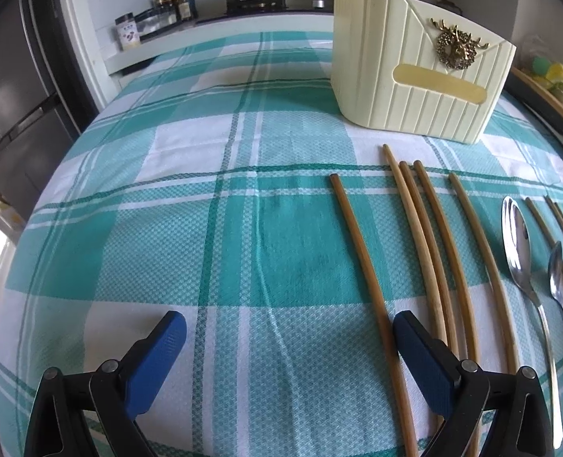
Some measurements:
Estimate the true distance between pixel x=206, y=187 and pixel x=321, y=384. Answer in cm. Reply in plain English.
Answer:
The straight-line distance between pixel x=206, y=187 and pixel x=321, y=384 is 13.8 centimetres.
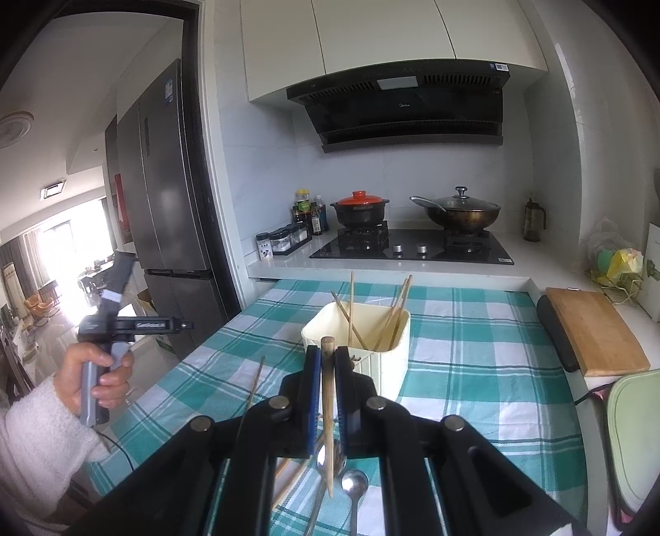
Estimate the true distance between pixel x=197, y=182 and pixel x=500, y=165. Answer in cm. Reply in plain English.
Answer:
The straight-line distance between pixel x=197, y=182 and pixel x=500, y=165 is 135.5 centimetres.
